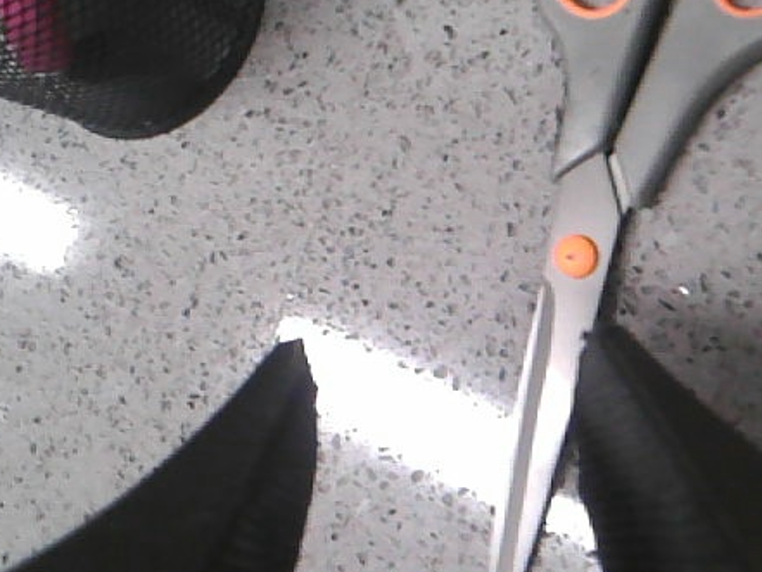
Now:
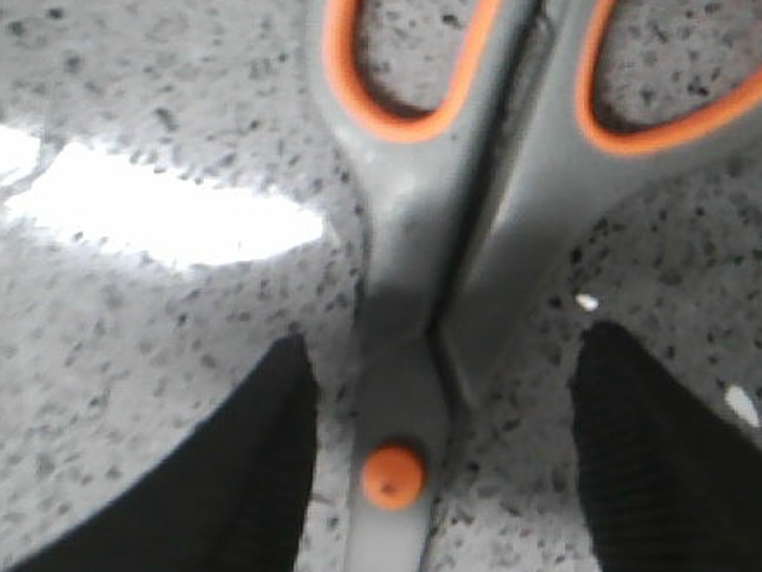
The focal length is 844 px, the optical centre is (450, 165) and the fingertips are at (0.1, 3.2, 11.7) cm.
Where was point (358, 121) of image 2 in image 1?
[566, 7]
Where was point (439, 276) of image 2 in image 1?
[614, 111]
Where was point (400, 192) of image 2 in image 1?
[589, 52]
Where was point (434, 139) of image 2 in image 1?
[615, 13]
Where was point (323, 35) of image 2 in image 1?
out of view
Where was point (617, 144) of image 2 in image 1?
[744, 12]
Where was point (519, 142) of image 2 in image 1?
[673, 16]
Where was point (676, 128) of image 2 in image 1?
out of view
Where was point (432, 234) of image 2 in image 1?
[610, 78]
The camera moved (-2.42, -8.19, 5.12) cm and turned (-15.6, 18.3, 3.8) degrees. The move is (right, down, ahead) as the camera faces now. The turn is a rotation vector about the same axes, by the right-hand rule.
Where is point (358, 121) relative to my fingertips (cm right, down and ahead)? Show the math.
Match in image 1: (566, 7)
Lens distortion: small
Corrected for the turn = (566, 7) rotated by (15.6, -18.3, -3.8) degrees = (270, -254)
Shift in y = -254 - 121 = -375 px
Pixels from centre = -254 - 165 = -419 px
Depth = (focal length * move down - pixels from centre * move ahead) / shift = (844 * (-8.19) - (-419) * 5.12) / (-375) = (-6912.36 - (-2145.28)) / (-375) = -4767.08 / (-375) = 12.7 cm
Right of the camera = (x - centre x) * depth / focal length = (358 - 450) * 12.7 / 844 = -1.4 cm
Down from the camera = (y - centre y) * depth / focal length = (121 - 165) * 12.7 / 844 = -0.7 cm
Offset = (right, down, depth) - fingertips = (-1.4, -0.7, 12.7) - (0.1, 3.2, 11.7) = (-1.5, -3.9, 1.0) cm
Is that point where the fingertips would close? no
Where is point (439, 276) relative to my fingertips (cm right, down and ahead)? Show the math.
Match in image 1: (614, 111)
Lens distortion: small
Corrected for the turn = (614, 111) rotated by (15.6, -18.3, -3.8) degrees = (330, -132)
Shift in y = -132 - 276 = -408 px
Pixels from centre = -132 - 165 = -297 px
Depth = (focal length * move down - pixels from centre * move ahead) / shift = (844 * (-8.19) - (-297) * 5.12) / (-408) = (-6912.36 - (-1520.64)) / (-408) = -5391.72 / (-408) = 13.2 cm
Right of the camera = (x - centre x) * depth / focal length = (439 - 450) * 13.2 / 844 = -0.2 cm
Down from the camera = (y - centre y) * depth / focal length = (276 - 165) * 13.2 / 844 = 1.7 cm
Offset = (right, down, depth) - fingertips = (-0.2, 1.7, 13.2) - (0.1, 3.2, 11.7) = (-0.3, -1.5, 1.5) cm
Is that point where the fingertips would close? no
